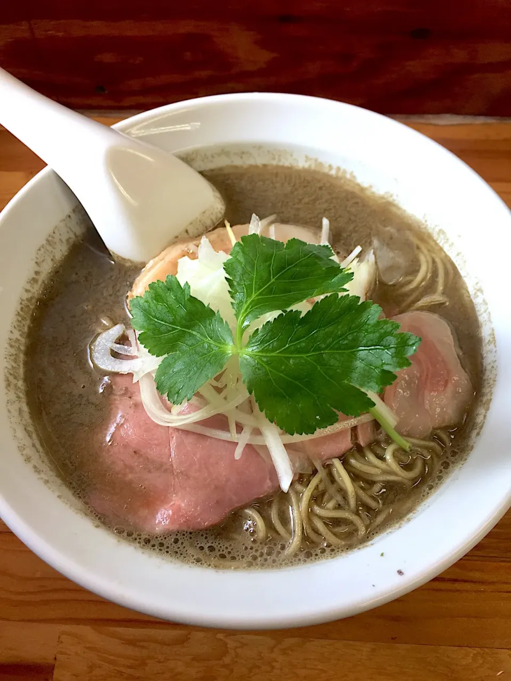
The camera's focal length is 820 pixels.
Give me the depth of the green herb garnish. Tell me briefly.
About 10.9 inches from the camera.
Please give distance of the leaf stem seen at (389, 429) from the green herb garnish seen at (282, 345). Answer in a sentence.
It comes to 2.3 inches.
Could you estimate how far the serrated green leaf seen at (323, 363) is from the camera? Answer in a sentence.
It's 10.8 inches away.
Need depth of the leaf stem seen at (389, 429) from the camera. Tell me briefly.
12.0 inches from the camera.
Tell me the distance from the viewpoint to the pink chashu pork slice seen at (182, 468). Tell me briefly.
Somewhere near 12.1 inches.
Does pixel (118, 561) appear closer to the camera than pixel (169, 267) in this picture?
Yes.
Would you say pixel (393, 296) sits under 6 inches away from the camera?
No.
